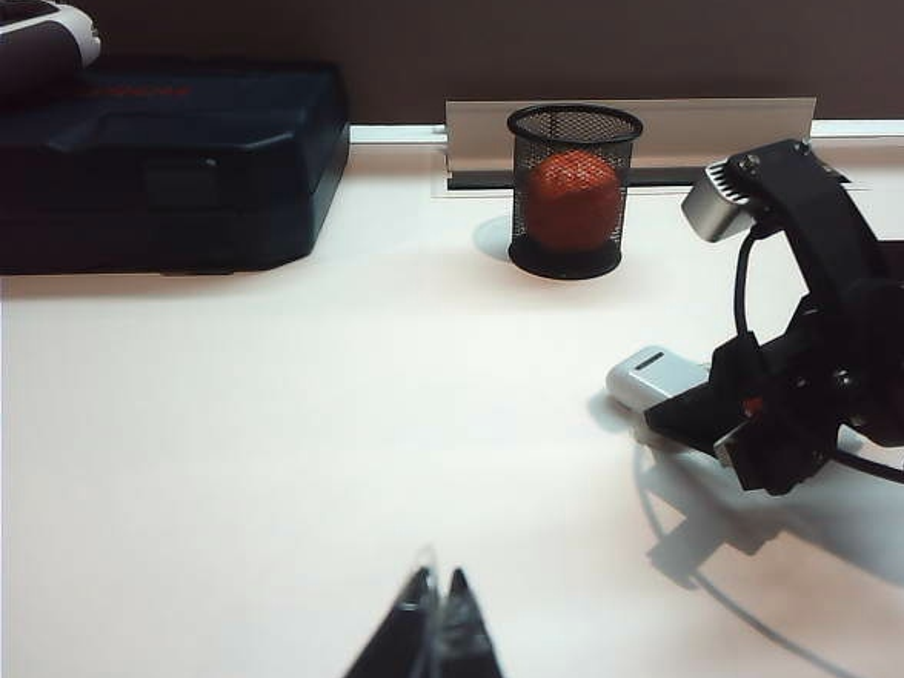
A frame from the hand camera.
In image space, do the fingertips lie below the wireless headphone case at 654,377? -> yes
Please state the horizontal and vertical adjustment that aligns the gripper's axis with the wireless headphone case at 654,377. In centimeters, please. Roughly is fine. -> right by 8; down by 12
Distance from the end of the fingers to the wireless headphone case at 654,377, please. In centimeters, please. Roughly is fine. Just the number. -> 27
